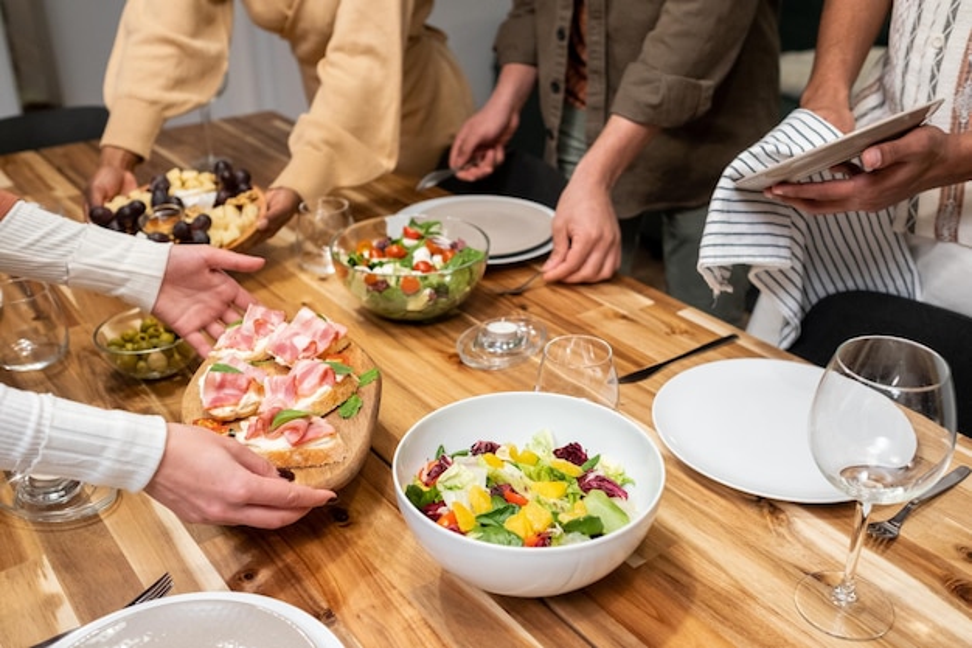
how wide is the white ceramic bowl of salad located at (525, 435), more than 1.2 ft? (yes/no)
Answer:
No.
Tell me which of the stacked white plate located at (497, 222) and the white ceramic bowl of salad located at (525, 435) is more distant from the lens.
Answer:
The stacked white plate.
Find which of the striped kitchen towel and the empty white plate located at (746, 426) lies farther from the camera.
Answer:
The striped kitchen towel.
